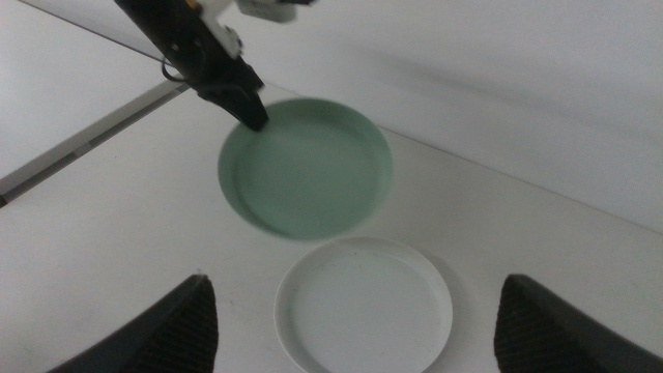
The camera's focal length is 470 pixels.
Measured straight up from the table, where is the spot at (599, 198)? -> It's 2.0 centimetres up.
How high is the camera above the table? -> The camera is at 46.7 centimetres.
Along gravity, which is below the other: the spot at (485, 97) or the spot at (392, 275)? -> It's the spot at (392, 275).
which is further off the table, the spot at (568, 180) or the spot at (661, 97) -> It's the spot at (661, 97).
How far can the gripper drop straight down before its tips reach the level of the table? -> I'd estimate 36.0 centimetres.
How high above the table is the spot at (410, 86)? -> Its height is 8.2 centimetres.
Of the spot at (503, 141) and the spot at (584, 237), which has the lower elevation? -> It's the spot at (584, 237).
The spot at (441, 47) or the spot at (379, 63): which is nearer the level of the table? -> It's the spot at (379, 63).
